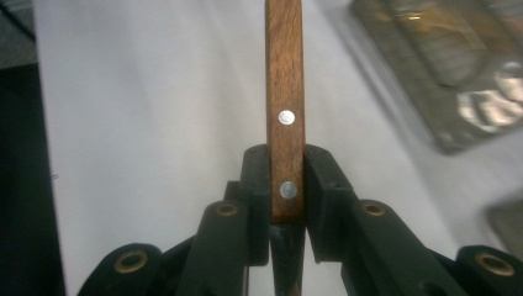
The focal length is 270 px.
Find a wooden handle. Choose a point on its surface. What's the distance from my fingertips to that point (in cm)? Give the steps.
Where the fingertips would meet: at (282, 163), depth: about 11.2 cm
Wooden handle: at (284, 41), depth: about 9.2 cm
Forward = object depth - fingertip depth = 9.2 - 11.2 = -2.0 cm
Right of the fingertips: about -0.1 cm
Down from the fingertips: about -4.3 cm
Straight-line distance = sqrt(forward^2 + right^2 + down^2) = sqrt((-2.0)^2 + (-0.1)^2 + (-4.3)^2) = 4.7 cm
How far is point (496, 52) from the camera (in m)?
0.213
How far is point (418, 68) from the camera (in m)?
0.177
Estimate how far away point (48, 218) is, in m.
0.182
